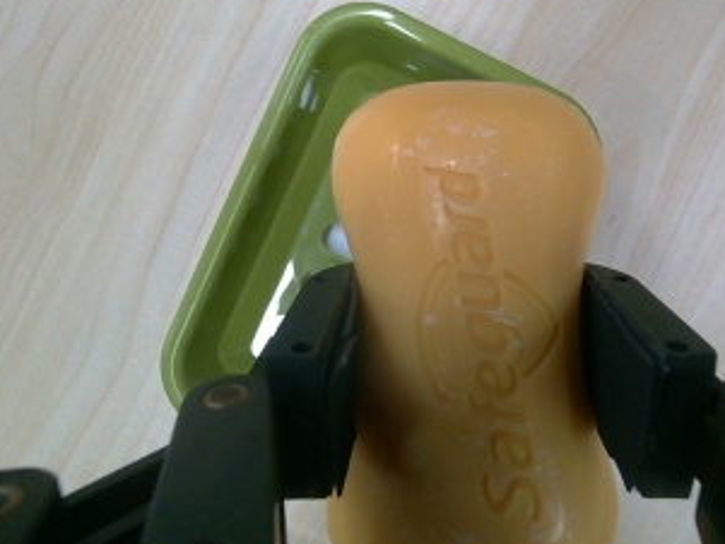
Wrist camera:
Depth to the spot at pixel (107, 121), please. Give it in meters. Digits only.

0.183

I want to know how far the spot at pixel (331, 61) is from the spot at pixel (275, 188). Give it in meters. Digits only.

0.041

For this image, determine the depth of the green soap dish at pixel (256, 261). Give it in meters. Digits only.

0.167

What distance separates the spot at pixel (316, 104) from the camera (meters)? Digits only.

0.163

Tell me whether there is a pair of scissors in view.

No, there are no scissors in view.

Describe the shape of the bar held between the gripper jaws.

Rounded, with a narrower waist

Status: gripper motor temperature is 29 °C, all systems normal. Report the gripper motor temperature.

29 °C

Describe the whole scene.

A black gripper holds an orange bar of soap with the word Safeguard pressed into it. Beneath it, a shiny green dish sits on a pale wood-grain surface.

